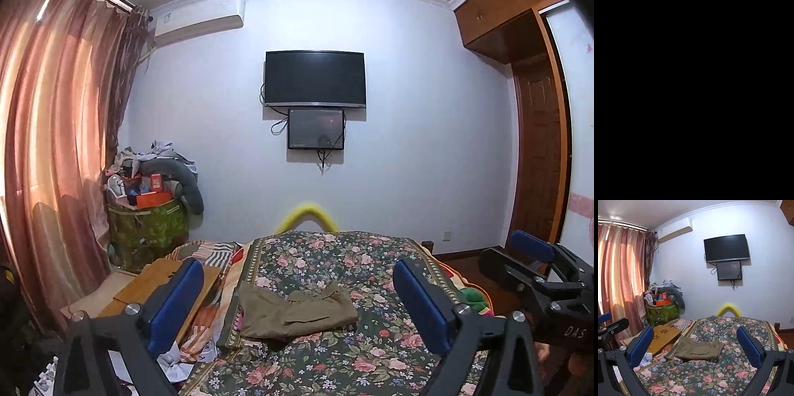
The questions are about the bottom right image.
camera to the light wooden board at <664, 337> distance pls
I need it in cm. Round it. Spell it out.
=> Eighty-four centimetres
camera to the green bag at <661, 313> distance pls
I need it in cm. Round it. Spell it out.
=> One hundred sixty-seven centimetres
Compute the depth of the dark flowered blanket at <697, 377> in camera coordinates. I need it in cm. Round it. Spell it out.
=> Thirty-two centimetres
Roughly how far is the dark flowered blanket at <697, 377> from the green bag at <661, 313> in the actual scene (cm)? Round it. Spell it out.
=> One hundred forty-eight centimetres
the depth at the point at <694, 281> (cm)? Round it. Spell it out.
=> One hundred eighty-one centimetres
Given the point at <669, 358> and the point at <648, 259>, return the one closer to the camera.
=> The point at <669, 358>
Tell me how far into the scene the point at <627, 262> sits, measured from the camera. I need it in cm. Round it. Spell it out.
=> One hundred forty-eight centimetres
